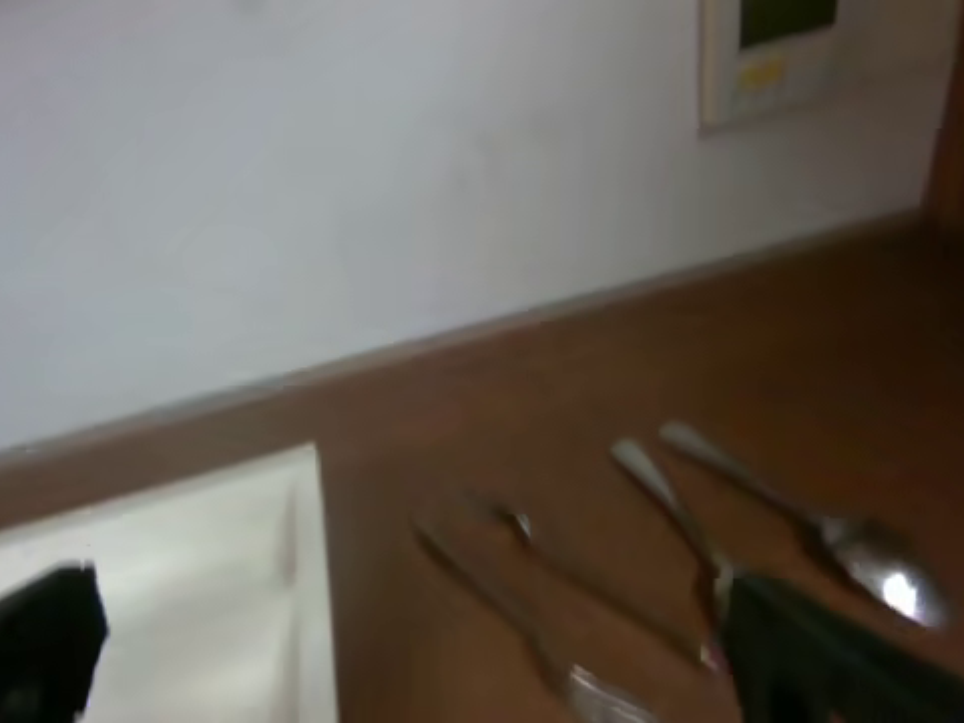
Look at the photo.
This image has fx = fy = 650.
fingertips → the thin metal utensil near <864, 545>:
35.5cm
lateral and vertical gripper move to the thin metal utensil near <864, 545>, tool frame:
right by 24.3cm, down by 16.2cm
